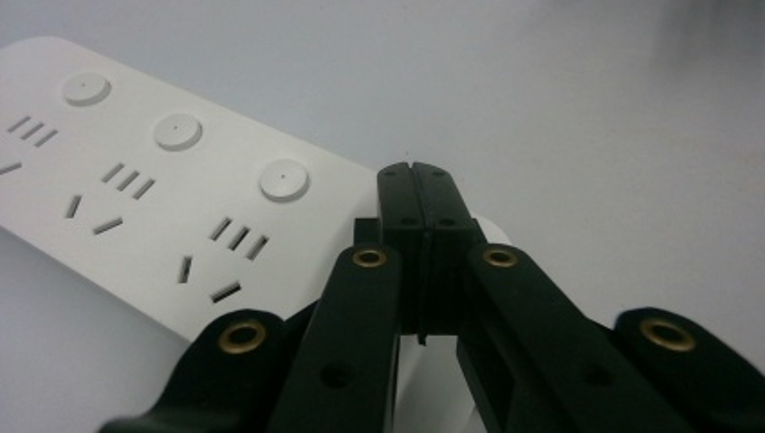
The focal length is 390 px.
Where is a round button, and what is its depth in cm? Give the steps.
Pixel: (85, 87)
Edges: (64, 89), (110, 89)
Span in the image = 110 - 64 = 46 px
Actual span ~ 1.5 cm
Distance = focal length * actual span / span in the image = 390 * 1.5 / 46 = 12.7 cm
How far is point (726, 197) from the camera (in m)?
0.16
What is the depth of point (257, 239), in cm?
10.9
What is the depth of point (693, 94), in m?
0.19
